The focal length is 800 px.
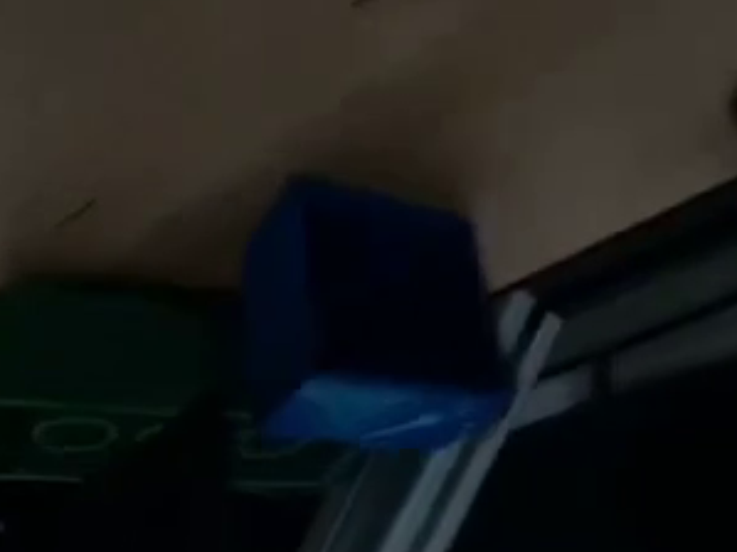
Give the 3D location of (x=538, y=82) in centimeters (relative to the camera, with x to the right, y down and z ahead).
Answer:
(2.2, -2.5, 10.4)

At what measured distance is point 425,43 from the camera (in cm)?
9.6

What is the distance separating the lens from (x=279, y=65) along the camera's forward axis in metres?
0.096

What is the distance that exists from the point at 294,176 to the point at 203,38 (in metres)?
0.027

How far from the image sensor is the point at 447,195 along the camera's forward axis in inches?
4.78

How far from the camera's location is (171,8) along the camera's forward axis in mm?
87

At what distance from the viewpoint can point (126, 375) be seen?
12.1 cm

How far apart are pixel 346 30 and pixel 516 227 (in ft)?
0.166

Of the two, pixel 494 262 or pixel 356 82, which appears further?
pixel 494 262

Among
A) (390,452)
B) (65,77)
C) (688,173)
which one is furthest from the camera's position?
(390,452)

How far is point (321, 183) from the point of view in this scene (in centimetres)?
11.4

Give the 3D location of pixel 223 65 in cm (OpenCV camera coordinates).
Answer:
(-1.7, -2.5, 9.5)

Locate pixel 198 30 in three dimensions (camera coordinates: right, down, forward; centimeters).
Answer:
(-1.9, -2.8, 9.0)

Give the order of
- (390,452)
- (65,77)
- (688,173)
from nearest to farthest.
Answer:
(65,77), (688,173), (390,452)

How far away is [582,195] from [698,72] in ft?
0.086

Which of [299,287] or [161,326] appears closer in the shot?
[299,287]

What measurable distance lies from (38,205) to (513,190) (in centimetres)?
7.0

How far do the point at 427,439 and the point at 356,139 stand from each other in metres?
0.044

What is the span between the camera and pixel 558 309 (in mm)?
151

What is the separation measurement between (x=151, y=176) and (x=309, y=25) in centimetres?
3.3

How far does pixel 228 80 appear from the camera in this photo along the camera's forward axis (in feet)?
0.319

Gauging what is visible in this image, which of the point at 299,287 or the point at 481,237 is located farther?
the point at 481,237

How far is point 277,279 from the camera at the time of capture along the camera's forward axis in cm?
11.1
